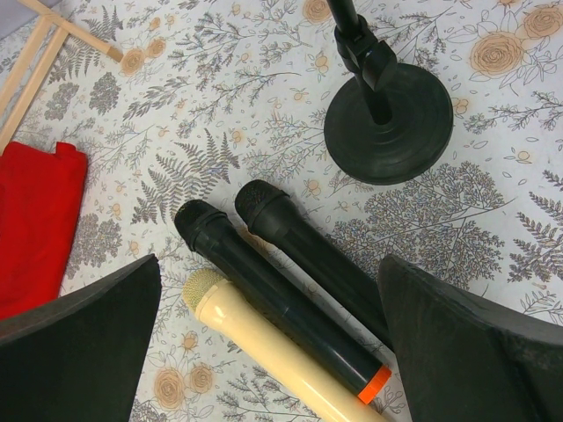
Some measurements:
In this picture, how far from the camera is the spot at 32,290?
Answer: 18.4 in.
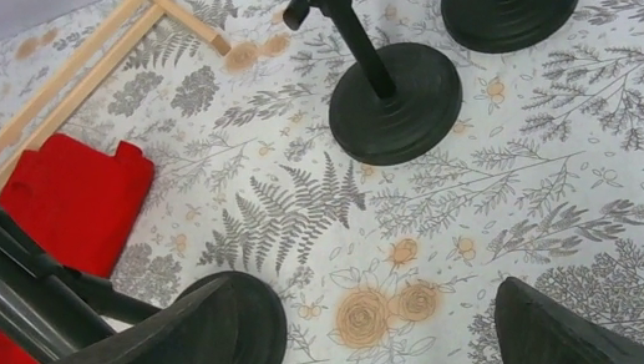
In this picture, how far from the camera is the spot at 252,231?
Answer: 17.9 in.
